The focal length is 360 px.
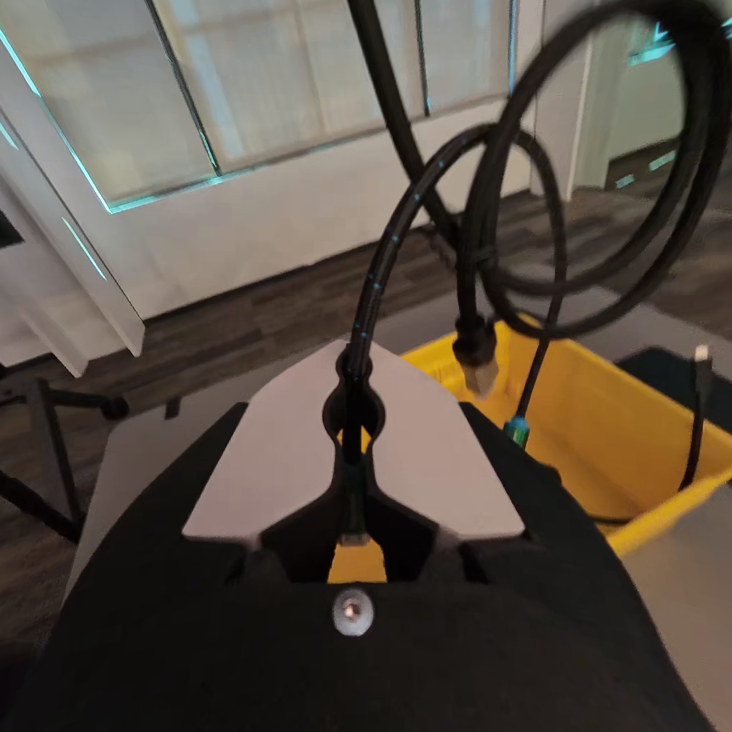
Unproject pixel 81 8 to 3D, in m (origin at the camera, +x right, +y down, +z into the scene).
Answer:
(-1.421, -1.786, 1.734)

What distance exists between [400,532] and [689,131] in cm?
14.1

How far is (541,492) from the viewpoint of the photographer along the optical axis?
0.073 metres

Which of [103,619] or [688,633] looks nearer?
[103,619]

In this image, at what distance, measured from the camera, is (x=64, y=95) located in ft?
6.095

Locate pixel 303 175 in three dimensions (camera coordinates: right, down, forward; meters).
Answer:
(-0.437, -1.317, 2.440)

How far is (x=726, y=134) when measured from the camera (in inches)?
4.18

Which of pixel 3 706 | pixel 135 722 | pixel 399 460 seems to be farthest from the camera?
pixel 3 706

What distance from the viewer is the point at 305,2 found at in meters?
2.045

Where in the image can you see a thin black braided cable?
[370, 288]

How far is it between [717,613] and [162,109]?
283.0 cm

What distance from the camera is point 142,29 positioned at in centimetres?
184.9

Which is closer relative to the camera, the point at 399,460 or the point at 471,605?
the point at 471,605

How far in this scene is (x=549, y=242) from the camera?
2.361m

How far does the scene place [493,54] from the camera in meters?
2.570

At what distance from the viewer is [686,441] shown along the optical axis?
24.7 cm

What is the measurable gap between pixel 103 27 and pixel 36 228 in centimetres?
109.2

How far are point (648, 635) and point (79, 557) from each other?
48.4 centimetres
